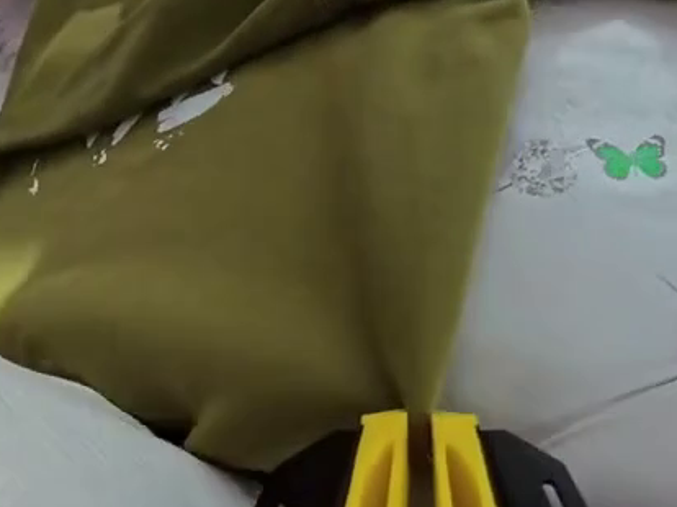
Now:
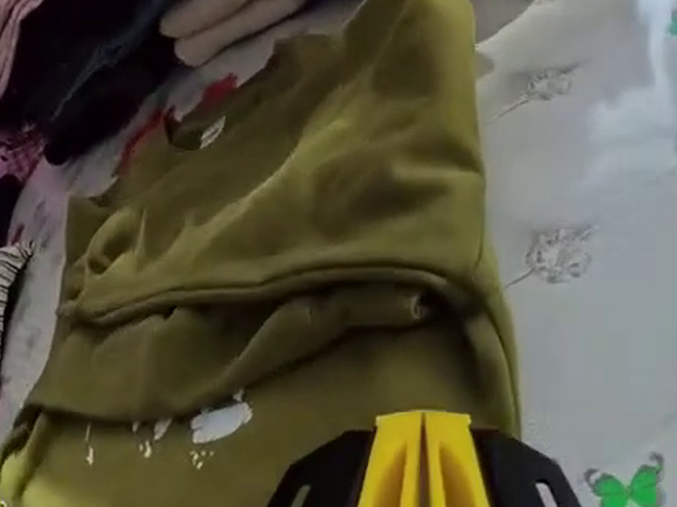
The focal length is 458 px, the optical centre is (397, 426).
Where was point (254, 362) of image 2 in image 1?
[244, 39]
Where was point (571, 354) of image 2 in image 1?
[578, 52]
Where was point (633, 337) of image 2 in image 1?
[636, 50]
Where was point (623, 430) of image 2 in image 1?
[627, 112]
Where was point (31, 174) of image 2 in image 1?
out of view
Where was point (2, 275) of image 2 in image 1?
out of view
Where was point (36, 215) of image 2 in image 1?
out of view
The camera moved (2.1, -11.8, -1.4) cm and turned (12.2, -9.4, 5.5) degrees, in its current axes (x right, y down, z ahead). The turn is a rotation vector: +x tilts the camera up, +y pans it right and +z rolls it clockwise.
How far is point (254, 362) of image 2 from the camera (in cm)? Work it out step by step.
Match in image 1: (244, 39)
Lens distortion: too large to triangulate
Estimated depth ~ 26.1 cm
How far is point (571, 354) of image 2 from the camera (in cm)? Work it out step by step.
Match in image 1: (578, 52)
Lens distortion: too large to triangulate
Estimated depth ~ 20.3 cm
